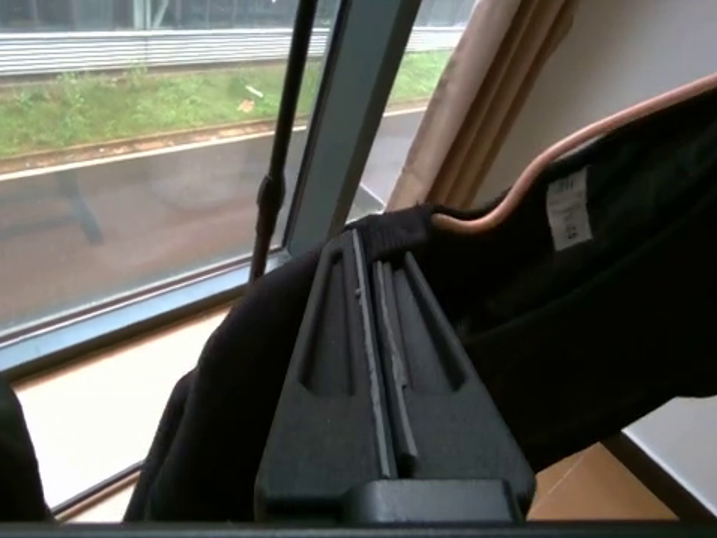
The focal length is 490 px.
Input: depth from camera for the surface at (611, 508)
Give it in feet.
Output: The surface at (611, 508) lies at roughly 4.4 feet from the camera.
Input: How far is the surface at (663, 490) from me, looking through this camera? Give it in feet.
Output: The depth at the surface at (663, 490) is 4.6 feet.
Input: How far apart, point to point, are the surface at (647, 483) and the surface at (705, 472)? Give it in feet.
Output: The real-world distance between the surface at (647, 483) and the surface at (705, 472) is approximately 0.5 feet.
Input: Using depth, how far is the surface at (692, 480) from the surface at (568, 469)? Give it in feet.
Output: The distance of the surface at (692, 480) from the surface at (568, 469) is about 1.0 feet.
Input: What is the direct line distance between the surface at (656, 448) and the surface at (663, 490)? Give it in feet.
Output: Going straight from the surface at (656, 448) to the surface at (663, 490) covers 0.4 feet.
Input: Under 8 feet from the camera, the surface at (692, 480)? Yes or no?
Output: Yes.
